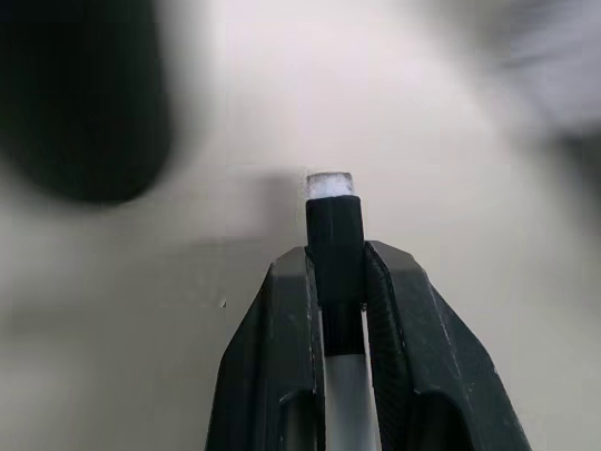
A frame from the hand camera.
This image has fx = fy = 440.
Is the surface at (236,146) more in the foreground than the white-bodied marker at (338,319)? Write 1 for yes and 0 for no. 0
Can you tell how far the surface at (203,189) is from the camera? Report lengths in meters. about 0.130 m
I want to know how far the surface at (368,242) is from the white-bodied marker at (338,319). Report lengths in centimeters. about 1.8 cm
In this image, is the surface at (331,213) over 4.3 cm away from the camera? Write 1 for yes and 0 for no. 1
